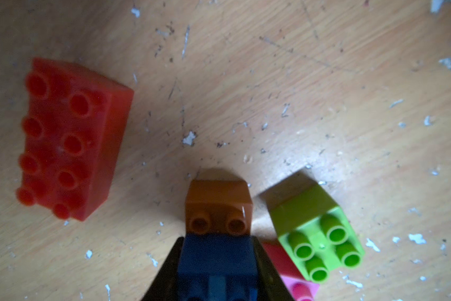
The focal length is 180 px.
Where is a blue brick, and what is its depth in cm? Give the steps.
Pixel: (217, 268)
Endpoints: (178, 267), (256, 267)
Apparent size = 256 − 178 = 78 px
Real size ≈ 3.1 cm
Distance from the camera = focal length × real size ÷ apparent size = 180 × 3.1 ÷ 78 = 7.2 cm
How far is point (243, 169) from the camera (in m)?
0.091
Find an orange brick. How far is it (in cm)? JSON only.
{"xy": [218, 204], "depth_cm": 7.7}
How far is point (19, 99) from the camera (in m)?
0.084
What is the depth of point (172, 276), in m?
0.067
